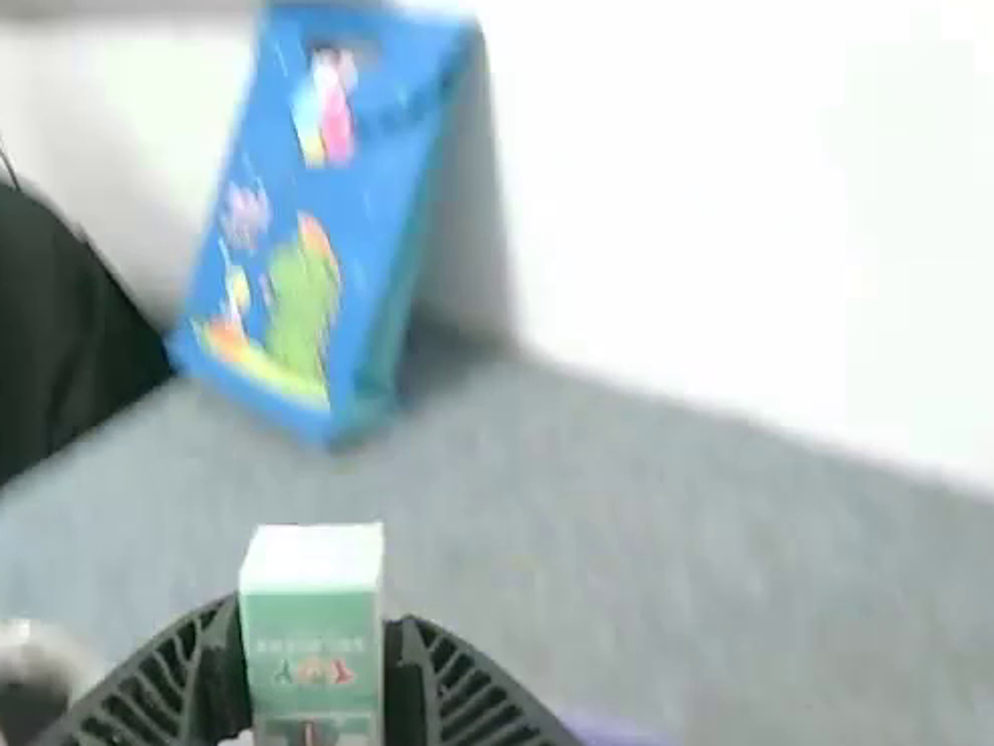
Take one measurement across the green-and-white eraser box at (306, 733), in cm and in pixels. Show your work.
Actual size ≈ 1.7 cm
Opposite edges: (254, 735), (383, 731)
Apparent size = √((383 − 254)² + (735 − 731)²) = 129 px
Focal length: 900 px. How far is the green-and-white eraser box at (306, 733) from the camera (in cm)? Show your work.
Depth = focal length × actual size / apparent size = 900 × 1.7 / 129 = 11.9 cm
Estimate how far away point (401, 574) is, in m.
0.498
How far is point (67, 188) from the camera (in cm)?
111.6
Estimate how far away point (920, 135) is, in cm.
39.8
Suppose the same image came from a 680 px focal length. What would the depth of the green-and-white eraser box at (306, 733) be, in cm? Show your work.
Depth = focal length × actual size / apparent size = 680 × 1.7 / 129 = 9.0 cm
